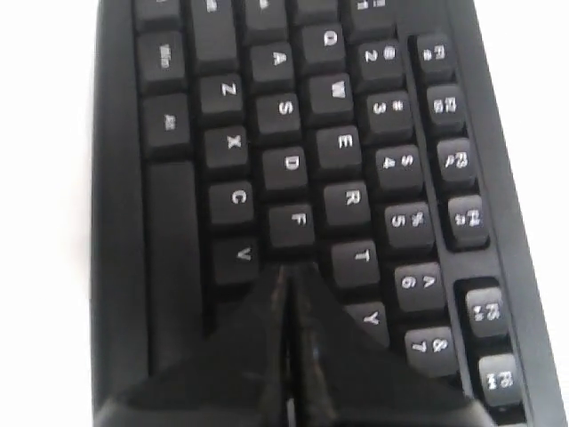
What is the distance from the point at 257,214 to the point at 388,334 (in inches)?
2.24

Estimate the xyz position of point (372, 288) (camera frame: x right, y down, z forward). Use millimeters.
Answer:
(29, 30, 143)

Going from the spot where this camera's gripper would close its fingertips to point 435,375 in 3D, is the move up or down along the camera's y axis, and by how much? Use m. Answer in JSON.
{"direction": "down", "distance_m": 0.021}

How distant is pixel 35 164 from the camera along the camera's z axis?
170mm

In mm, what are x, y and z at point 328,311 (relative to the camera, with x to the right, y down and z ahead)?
(9, 23, 88)

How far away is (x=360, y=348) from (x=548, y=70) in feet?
0.524

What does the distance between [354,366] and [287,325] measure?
0.035 m

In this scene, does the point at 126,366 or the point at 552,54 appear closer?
the point at 126,366

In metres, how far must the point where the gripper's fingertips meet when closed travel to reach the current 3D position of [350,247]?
0.035

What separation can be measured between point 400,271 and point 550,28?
12.4 cm

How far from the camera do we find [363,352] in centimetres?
7.2

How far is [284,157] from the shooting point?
0.150m

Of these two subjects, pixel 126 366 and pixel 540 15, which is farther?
pixel 540 15

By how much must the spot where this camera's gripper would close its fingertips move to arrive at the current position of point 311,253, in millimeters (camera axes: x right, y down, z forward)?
(8, -15, 24)

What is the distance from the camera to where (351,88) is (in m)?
0.158

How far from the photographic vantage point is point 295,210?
0.146 meters

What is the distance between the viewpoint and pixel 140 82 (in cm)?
16.0

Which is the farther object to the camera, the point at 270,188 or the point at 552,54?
the point at 552,54

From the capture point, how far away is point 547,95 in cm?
17.6

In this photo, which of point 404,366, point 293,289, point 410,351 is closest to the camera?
point 404,366

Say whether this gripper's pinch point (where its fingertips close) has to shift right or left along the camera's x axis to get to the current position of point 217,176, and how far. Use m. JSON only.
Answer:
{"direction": "left", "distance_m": 0.024}

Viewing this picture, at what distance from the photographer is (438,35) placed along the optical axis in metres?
0.161

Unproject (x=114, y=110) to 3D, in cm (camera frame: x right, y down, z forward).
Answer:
(-6.1, -3.1, 15.8)

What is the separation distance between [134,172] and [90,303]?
1.87 inches

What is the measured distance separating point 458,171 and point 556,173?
0.173ft

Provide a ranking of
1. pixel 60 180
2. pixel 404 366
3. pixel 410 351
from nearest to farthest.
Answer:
pixel 404 366 < pixel 410 351 < pixel 60 180

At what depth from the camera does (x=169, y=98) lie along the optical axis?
0.156 meters
